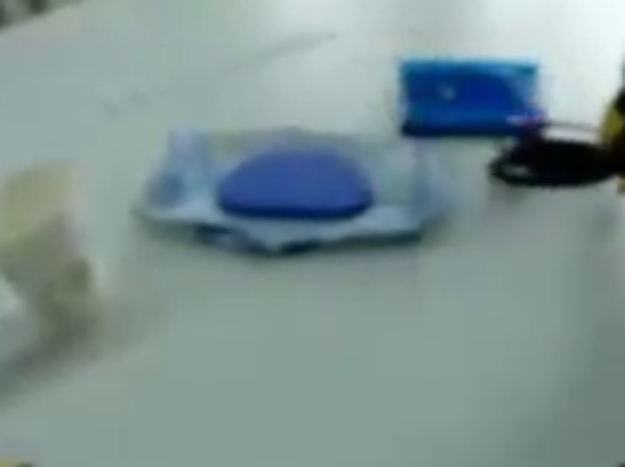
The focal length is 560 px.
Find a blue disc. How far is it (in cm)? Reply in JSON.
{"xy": [287, 184], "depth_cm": 38.8}
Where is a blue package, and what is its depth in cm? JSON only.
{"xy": [450, 95], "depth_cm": 46.5}
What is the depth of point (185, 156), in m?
0.41
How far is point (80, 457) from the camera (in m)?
0.25
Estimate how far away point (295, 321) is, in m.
0.31
